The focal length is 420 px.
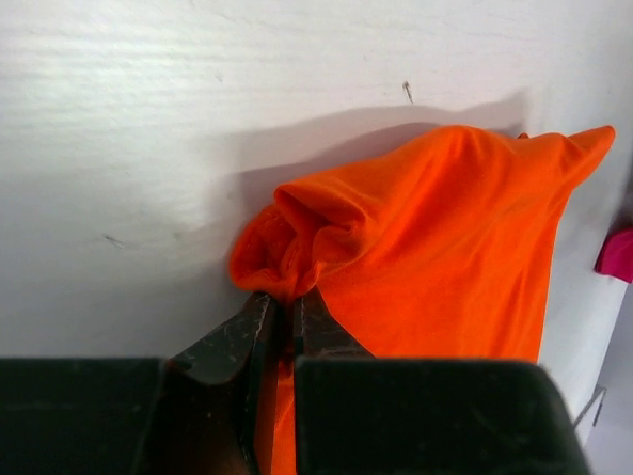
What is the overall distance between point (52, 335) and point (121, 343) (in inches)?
0.73

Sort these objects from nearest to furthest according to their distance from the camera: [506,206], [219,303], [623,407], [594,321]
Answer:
[219,303]
[506,206]
[594,321]
[623,407]

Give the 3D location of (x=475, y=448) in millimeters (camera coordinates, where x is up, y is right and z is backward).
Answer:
(-15, 11, -30)

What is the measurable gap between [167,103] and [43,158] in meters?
0.033

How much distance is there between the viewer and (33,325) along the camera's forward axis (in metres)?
0.101

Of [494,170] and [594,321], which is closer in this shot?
[494,170]

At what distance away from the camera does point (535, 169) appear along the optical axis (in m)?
0.215

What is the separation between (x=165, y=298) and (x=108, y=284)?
18 millimetres

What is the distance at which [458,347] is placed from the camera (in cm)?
23.0

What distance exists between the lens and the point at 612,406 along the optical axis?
2.552 feet

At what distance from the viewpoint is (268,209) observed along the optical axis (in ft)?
0.450

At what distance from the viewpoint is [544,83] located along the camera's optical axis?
0.255 m

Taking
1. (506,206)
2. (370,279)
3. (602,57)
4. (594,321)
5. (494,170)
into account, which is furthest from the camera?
(594,321)

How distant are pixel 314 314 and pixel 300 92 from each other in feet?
0.239

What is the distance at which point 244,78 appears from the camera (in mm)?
122

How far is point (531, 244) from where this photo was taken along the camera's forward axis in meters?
0.271

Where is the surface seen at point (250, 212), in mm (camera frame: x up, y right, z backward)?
(8, -22, -136)

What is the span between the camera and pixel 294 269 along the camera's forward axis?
13.3 centimetres

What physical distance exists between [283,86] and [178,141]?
1.52 inches

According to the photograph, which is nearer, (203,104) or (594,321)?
(203,104)

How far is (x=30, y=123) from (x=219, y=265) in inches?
2.52

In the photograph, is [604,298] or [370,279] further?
[604,298]

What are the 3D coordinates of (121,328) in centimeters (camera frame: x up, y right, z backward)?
(-2.6, -5.6, -11.7)
